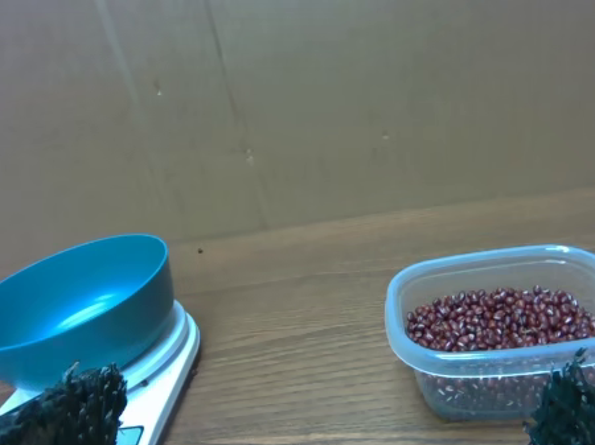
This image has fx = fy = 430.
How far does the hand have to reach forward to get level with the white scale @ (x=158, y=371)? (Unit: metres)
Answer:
0.20 m forward.
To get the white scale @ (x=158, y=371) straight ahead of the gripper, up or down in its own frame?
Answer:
For pointing at the white scale @ (x=158, y=371), the required vertical shift in the gripper's frame is down.
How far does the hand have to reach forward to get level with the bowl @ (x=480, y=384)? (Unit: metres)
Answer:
0.12 m forward.
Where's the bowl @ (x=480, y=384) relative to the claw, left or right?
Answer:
Right, I think.
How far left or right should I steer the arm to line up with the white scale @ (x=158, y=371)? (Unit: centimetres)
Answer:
Roughly 15 cm left for the white scale @ (x=158, y=371).
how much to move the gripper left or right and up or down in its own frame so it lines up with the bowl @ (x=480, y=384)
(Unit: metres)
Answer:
The alignment correction needed for the bowl @ (x=480, y=384) in the gripper's own frame is 0.09 m right and 0.12 m down.
